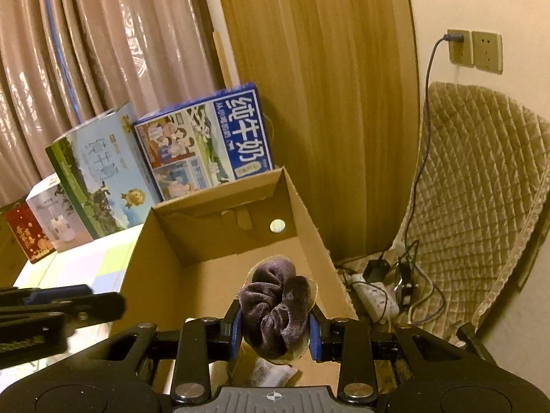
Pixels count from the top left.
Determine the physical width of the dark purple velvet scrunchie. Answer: 3.2 cm
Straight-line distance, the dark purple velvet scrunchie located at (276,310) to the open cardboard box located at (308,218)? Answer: 20.1 cm
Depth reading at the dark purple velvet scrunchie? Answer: 12.3 cm
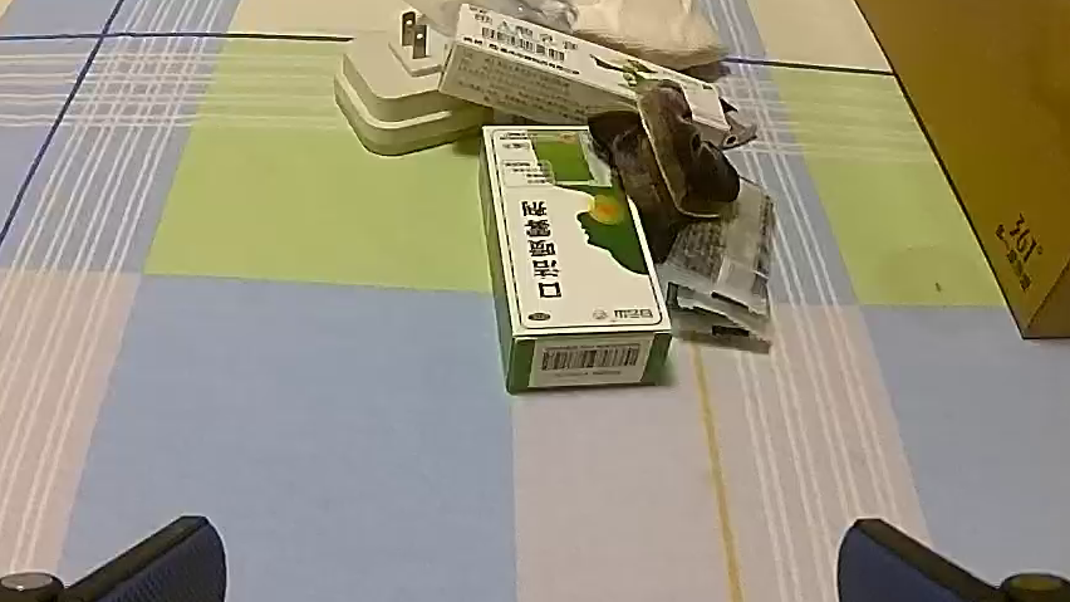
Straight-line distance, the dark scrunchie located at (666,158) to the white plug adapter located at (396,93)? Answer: 13.2 cm
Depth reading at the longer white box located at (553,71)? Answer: 38.7 cm
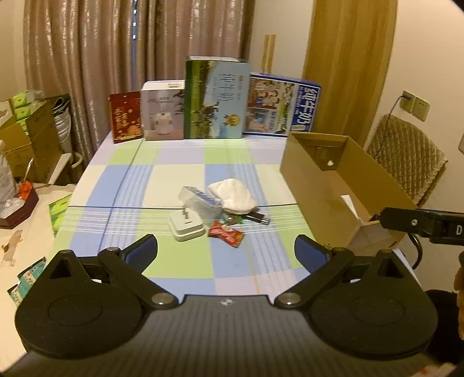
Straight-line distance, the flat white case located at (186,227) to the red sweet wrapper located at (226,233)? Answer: 7.9 cm
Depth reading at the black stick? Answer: 47.0 cm
